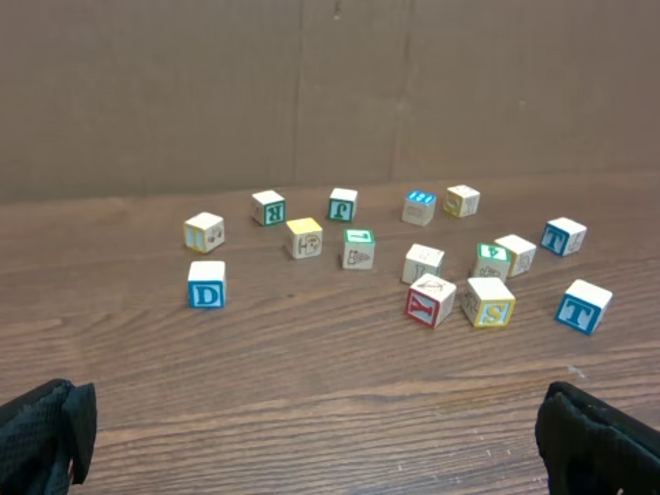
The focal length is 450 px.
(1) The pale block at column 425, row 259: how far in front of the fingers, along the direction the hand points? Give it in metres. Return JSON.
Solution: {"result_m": 0.299}
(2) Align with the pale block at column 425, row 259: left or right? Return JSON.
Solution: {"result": "right"}
